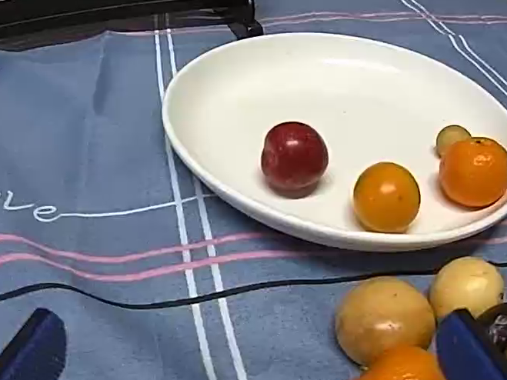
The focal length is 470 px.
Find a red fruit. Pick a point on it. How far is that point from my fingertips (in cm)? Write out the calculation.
Where the fingertips would meet: pixel (248, 301), depth ≈ 13.1 cm
Red fruit: pixel (294, 150), depth ≈ 26.2 cm
Ahead = object depth - fingertip depth = 26.2 - 13.1 = 13.1 cm
Right of the fingertips ≈ 2.5 cm
Down from the fingertips ≈ -5.0 cm
Total distance = √(ahead² + right² + down²) = √(13.1² + 2.5² + (-5.0)²) = 14.2 cm
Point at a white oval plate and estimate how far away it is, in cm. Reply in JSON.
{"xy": [379, 101], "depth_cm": 37.6}
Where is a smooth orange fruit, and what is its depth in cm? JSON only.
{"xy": [473, 174], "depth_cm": 25.8}
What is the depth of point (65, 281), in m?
0.22
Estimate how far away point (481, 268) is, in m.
0.20
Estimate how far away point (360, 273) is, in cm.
24.6
